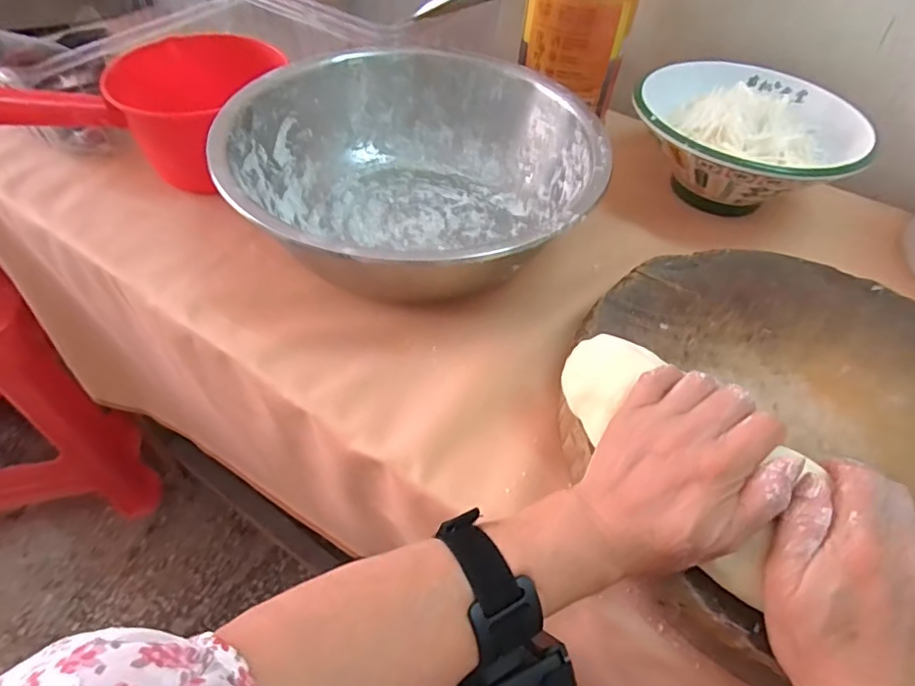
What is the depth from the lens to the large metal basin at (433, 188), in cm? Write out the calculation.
Opposite edges: (207, 168), (611, 168)
Physical size across the line of sight: about 39.1 cm
Size in the image = 611 - 207 = 404 px
Focal length: about 550 px
Distance from the camera = focal length * physical size / size in the image = 550 * 39.1 / 404 = 53.2 cm
